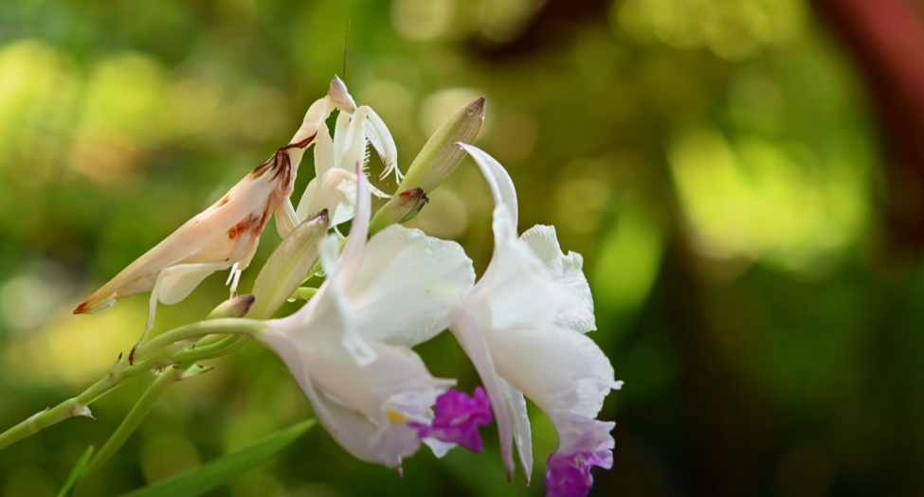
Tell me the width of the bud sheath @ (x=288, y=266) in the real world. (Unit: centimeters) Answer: From the image, the width of the bud sheath @ (x=288, y=266) is estimated at 0.7 centimeters.
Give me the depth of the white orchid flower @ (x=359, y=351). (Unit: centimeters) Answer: Looking through the camera, the white orchid flower @ (x=359, y=351) is about 20.1 centimeters away.
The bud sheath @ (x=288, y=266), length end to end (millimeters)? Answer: Taking its longest dimension, the bud sheath @ (x=288, y=266) measures about 23 millimeters.
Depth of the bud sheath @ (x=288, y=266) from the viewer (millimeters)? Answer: The bud sheath @ (x=288, y=266) appears at a camera distance of 221 millimeters.
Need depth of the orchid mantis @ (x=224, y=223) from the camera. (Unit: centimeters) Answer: The estimated depth of the orchid mantis @ (x=224, y=223) from the camera is 23.3 centimeters.
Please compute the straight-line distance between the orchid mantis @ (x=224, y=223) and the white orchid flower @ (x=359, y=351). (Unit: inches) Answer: The actual distance between the orchid mantis @ (x=224, y=223) and the white orchid flower @ (x=359, y=351) is close to 1.8 inches.
